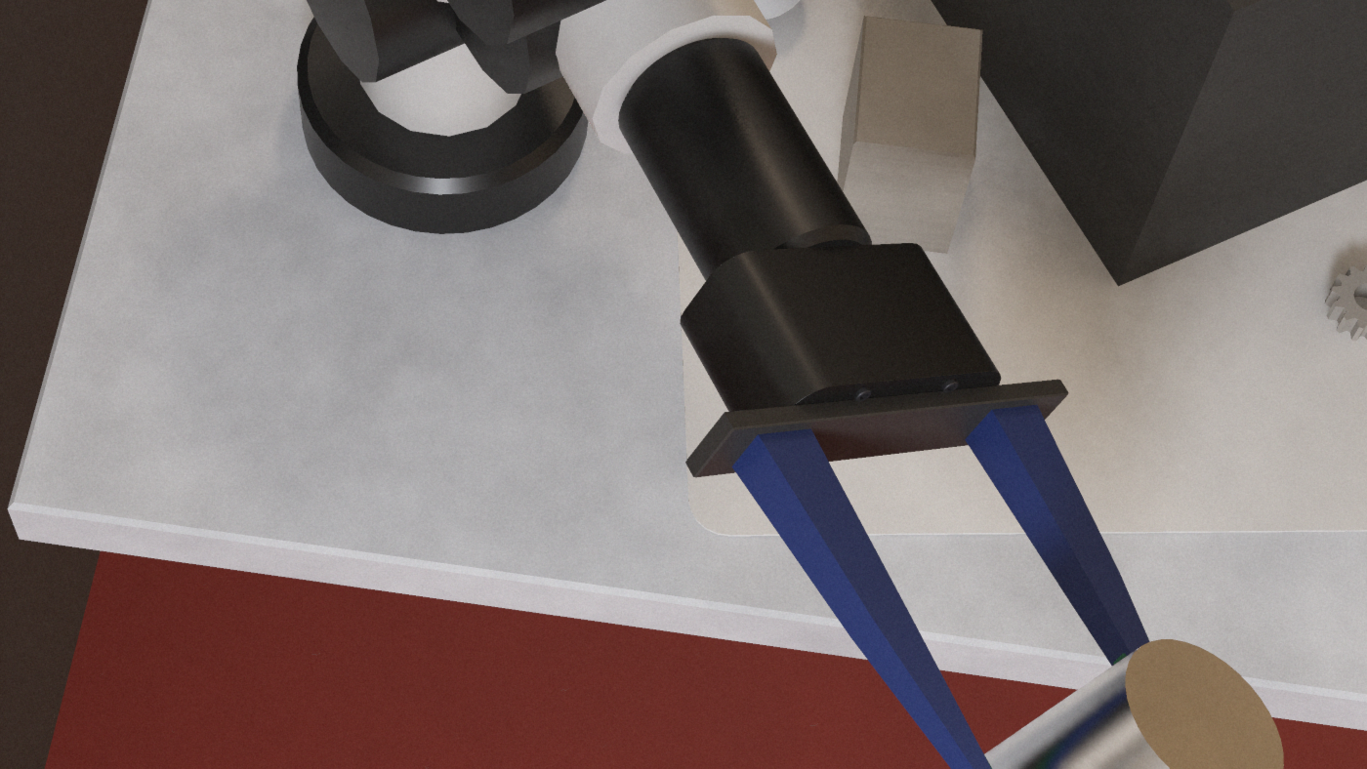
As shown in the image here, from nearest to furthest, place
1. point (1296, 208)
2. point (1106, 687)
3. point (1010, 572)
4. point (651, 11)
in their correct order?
point (1106, 687) < point (651, 11) < point (1010, 572) < point (1296, 208)

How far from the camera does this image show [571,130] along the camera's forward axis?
36.69 inches

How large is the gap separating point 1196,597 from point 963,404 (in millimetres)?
198

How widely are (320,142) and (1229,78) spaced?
31.8 centimetres

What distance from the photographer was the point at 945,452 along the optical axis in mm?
915

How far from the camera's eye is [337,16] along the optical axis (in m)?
0.861

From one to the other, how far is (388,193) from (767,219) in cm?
22.4

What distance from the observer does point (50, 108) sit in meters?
1.379

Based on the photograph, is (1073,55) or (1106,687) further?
(1073,55)

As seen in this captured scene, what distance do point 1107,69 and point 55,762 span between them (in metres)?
0.935

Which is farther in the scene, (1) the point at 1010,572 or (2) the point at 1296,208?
(2) the point at 1296,208

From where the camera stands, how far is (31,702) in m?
1.526

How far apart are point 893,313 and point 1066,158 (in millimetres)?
236

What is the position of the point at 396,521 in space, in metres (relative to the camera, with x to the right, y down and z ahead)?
(-0.098, 0.047, 0.890)

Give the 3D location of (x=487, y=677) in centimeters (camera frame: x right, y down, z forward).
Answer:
(-12.3, 18.4, 162.9)

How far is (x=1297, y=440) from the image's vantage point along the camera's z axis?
92.6 centimetres

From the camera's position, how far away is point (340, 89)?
3.050 ft

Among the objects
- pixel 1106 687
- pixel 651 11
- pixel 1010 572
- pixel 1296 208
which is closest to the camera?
pixel 1106 687

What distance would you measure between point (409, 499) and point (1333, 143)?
353 mm

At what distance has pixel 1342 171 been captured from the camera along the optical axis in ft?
3.150

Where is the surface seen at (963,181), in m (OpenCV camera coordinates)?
(0.098, -0.071, 0.909)

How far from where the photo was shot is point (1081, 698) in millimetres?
661
